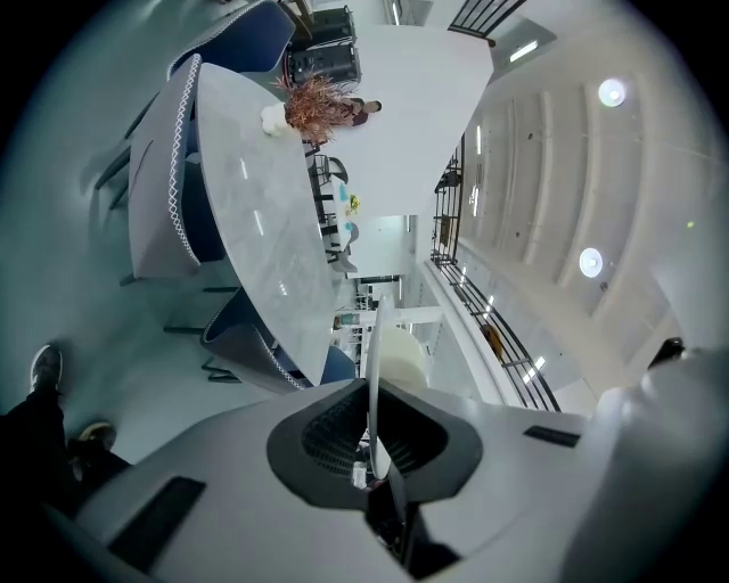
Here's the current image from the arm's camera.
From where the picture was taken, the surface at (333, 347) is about 138 cm away.
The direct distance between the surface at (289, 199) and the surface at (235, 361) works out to 60 cm.
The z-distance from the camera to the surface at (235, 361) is 42 cm.
